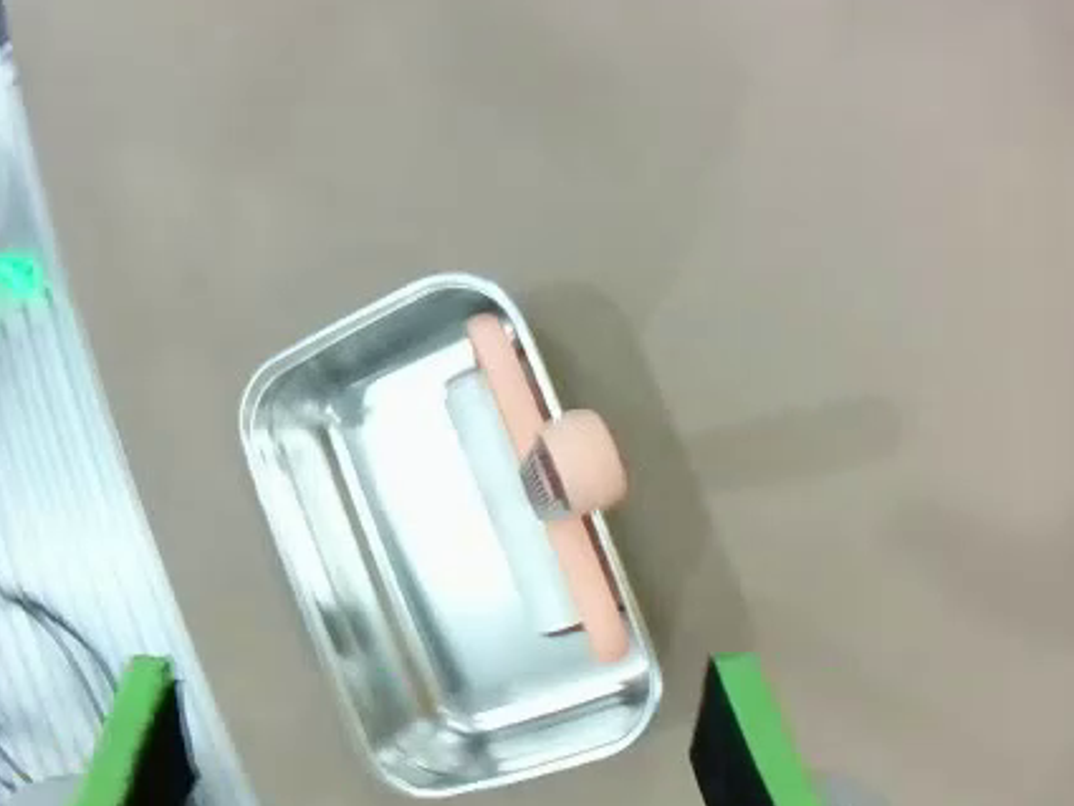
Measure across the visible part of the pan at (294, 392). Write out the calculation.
Real size ≈ 18.9 cm
Opposite edges: (355, 315), (534, 777)
Size in pixels = √((534 − 355)² + (777 − 315)²) = 495 px
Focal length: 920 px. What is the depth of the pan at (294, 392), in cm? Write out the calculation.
Distance from the camera = focal length × real size ÷ size in pixels = 920 × 18.9 ÷ 495 = 35.1 cm
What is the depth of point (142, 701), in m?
0.121
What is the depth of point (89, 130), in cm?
46.6
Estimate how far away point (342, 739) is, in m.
0.426
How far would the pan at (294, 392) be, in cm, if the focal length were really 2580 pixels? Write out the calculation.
Distance from the camera = focal length × real size ÷ size in pixels = 2580 × 18.9 ÷ 495 = 98.5 cm
